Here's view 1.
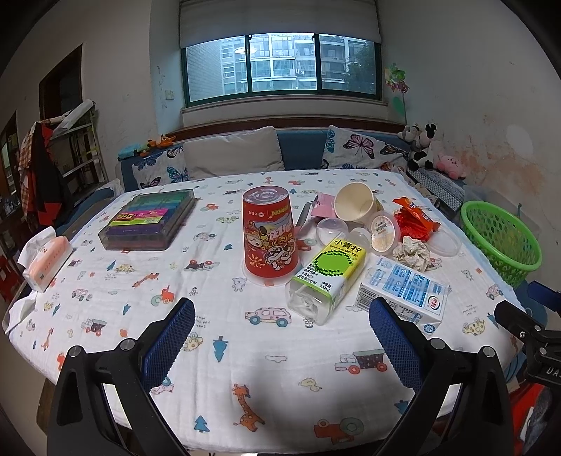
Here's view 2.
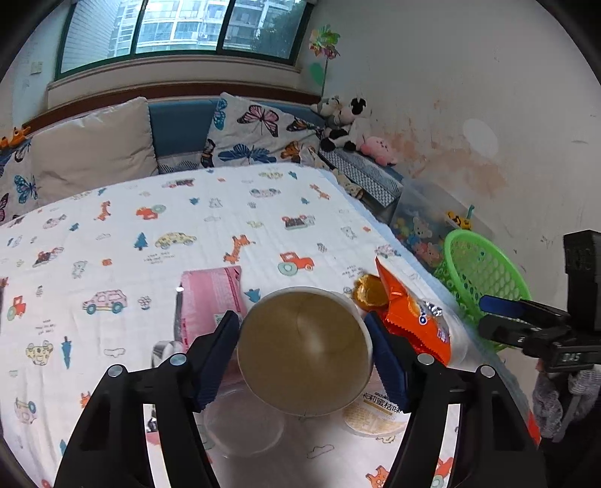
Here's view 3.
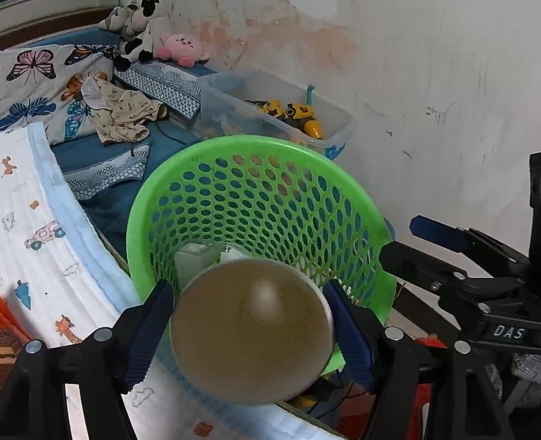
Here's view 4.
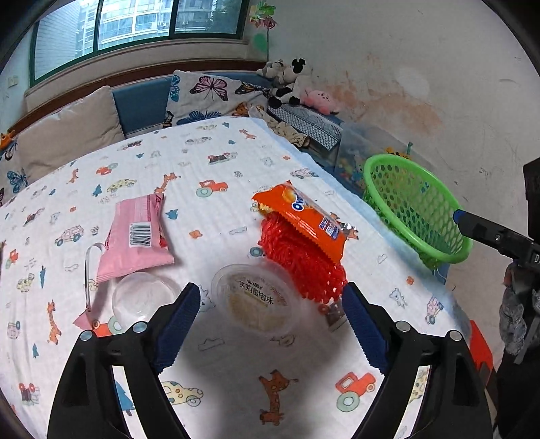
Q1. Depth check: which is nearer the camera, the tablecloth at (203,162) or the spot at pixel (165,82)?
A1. tablecloth at (203,162)

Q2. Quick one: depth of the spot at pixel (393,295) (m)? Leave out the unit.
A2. 0.201

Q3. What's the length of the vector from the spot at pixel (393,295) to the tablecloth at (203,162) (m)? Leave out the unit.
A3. 0.333

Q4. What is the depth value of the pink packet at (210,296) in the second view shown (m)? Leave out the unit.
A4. 0.173

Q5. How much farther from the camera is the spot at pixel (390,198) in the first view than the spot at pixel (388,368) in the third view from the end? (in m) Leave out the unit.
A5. 0.418

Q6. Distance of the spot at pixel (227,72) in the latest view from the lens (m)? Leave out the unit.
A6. 1.002

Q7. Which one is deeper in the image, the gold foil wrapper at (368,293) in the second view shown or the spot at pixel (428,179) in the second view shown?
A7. spot at pixel (428,179) in the second view shown

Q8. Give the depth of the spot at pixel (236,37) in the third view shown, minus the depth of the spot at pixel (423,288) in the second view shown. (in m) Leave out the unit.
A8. 0.516

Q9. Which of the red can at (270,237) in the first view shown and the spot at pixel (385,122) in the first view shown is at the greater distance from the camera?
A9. spot at pixel (385,122) in the first view shown

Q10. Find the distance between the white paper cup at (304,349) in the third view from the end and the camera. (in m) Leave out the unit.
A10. 0.115

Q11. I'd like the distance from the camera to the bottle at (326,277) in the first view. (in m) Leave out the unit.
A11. 0.234

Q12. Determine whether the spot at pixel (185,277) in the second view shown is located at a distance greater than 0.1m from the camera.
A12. yep

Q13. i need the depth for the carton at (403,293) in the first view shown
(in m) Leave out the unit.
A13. 0.206

